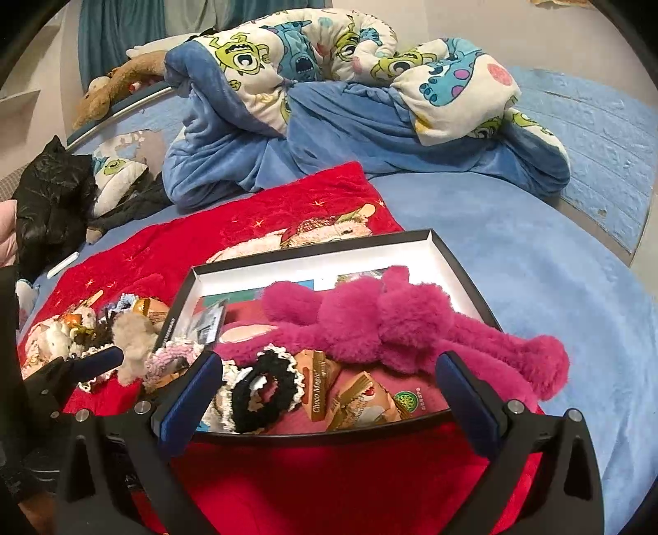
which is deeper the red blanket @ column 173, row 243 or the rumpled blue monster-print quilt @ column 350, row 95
rumpled blue monster-print quilt

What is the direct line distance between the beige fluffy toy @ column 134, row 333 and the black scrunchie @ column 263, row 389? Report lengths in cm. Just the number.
15.6

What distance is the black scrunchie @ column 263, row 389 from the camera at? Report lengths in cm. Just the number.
17.0

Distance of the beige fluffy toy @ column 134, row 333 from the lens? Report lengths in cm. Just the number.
19.9

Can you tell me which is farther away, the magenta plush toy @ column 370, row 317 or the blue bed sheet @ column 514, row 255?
blue bed sheet

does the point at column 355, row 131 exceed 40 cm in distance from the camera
yes

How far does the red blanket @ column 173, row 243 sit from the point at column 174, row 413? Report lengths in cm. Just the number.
47.9

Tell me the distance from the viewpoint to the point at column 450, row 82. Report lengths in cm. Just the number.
41.3

